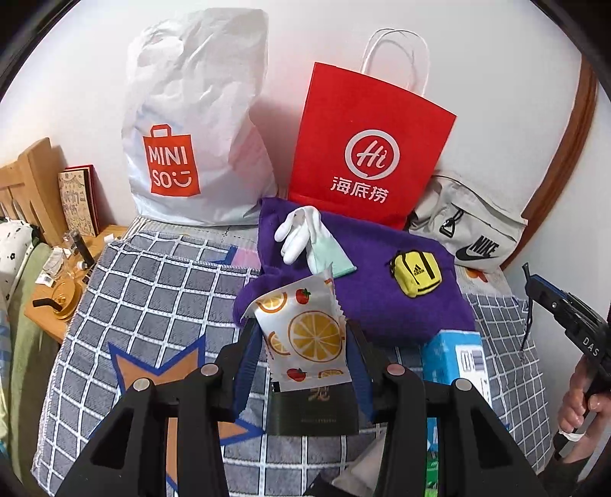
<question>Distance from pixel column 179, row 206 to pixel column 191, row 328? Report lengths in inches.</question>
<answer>approximately 6.9 in</answer>
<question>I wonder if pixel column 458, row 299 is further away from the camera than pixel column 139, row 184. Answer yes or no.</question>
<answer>yes</answer>
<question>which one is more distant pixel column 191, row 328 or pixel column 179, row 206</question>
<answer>pixel column 179, row 206</answer>
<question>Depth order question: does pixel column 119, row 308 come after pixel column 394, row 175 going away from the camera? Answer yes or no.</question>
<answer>no</answer>
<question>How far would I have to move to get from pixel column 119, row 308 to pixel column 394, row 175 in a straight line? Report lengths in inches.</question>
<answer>approximately 17.7 in</answer>
